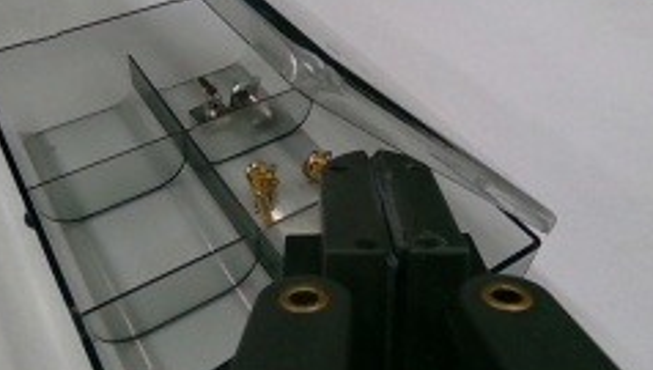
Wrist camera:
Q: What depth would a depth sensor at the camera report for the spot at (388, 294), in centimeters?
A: 7.6 centimeters from the camera.
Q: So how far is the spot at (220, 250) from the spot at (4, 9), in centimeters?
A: About 21.9 centimeters.
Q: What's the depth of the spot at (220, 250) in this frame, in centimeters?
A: About 22.1 centimeters.
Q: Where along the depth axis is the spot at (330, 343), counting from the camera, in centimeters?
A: About 6.2 centimeters from the camera.
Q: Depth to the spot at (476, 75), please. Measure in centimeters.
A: Maybe 30.6 centimeters.
